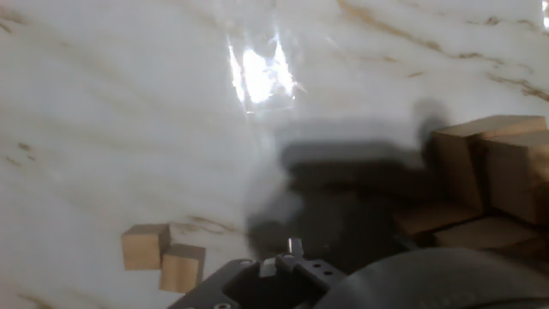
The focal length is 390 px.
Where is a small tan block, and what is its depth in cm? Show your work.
Location: (146, 239)
Edges: (122, 248), (168, 246)
Size in pixels = √((168 − 122)² + (248 − 246)²) = 46 px
Actual size ≈ 3.6 cm
Depth = focal length × actual size ÷ size in pixels = 390 × 3.6 ÷ 46 = 30.5 cm
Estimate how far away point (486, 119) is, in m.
0.317
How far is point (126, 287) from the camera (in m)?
0.346
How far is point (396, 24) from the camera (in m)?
0.322
